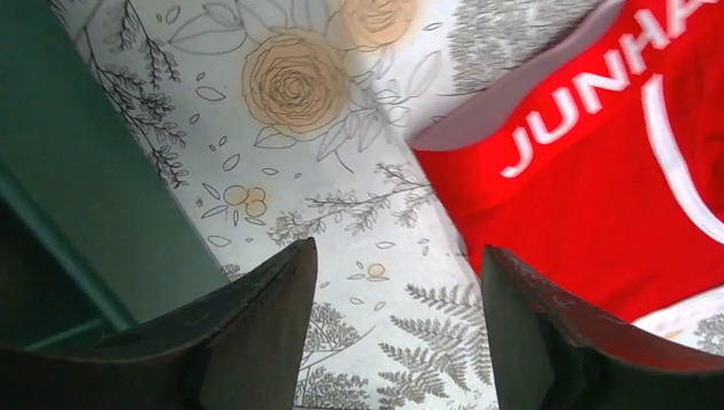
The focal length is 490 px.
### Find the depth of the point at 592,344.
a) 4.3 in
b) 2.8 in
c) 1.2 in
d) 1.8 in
b

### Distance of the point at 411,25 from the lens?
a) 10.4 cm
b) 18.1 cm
b

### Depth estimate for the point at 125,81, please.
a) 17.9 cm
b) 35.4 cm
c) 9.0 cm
a

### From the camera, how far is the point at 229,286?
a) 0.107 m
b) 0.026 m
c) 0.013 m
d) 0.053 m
a

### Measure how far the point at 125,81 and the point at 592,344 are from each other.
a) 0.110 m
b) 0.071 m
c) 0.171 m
c

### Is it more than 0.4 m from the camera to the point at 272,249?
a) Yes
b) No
b

